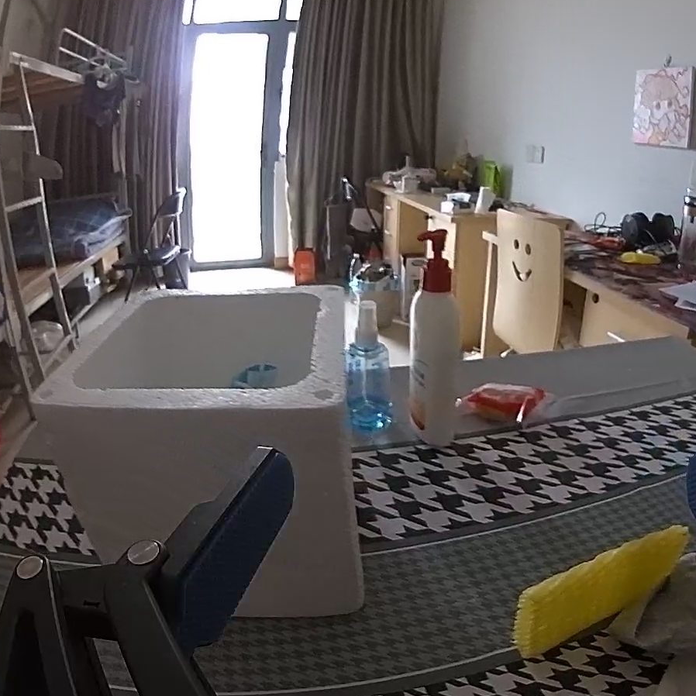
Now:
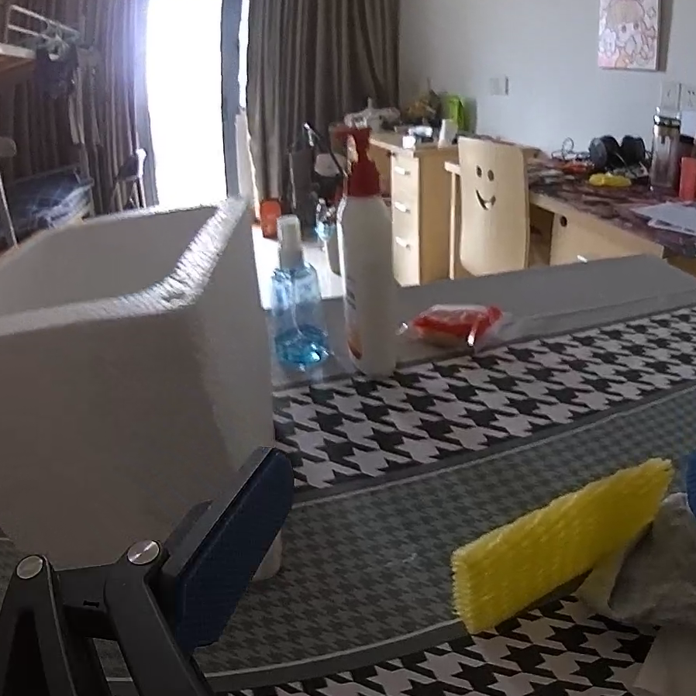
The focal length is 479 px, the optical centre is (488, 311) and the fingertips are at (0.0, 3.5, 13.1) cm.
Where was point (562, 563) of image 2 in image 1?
[599, 605]
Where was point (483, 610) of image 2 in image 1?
[537, 639]
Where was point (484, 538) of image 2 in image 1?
[546, 582]
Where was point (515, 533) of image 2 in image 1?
[568, 579]
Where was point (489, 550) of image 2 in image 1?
[549, 591]
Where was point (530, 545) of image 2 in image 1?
[579, 588]
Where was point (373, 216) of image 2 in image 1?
[446, 310]
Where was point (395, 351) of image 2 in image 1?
[454, 424]
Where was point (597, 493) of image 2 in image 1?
[630, 550]
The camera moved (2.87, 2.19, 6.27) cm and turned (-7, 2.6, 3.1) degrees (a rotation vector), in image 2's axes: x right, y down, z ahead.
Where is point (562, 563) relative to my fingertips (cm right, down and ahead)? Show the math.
Match in image 1: (599, 605)
Lens distortion: too large to triangulate
Depth by eye ≈ 20.1 cm
Right of the camera ≈ 3.5 cm
Down from the camera ≈ 11.9 cm
From the fingertips = (right, down, depth) - fingertips = (3.5, 11.9, 20.1) - (0.0, 3.5, 13.1) = (3.5, 8.4, 7.0) cm
Between the fingers? no
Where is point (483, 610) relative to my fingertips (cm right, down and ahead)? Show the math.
Match in image 1: (537, 639)
Lens distortion: too large to triangulate
Depth by eye ≈ 18.1 cm
Right of the camera ≈ -0.2 cm
Down from the camera ≈ 13.2 cm
From the fingertips = (right, down, depth) - fingertips = (-0.2, 13.2, 18.1) - (0.0, 3.5, 13.1) = (-0.2, 9.7, 5.0) cm
Between the fingers? no
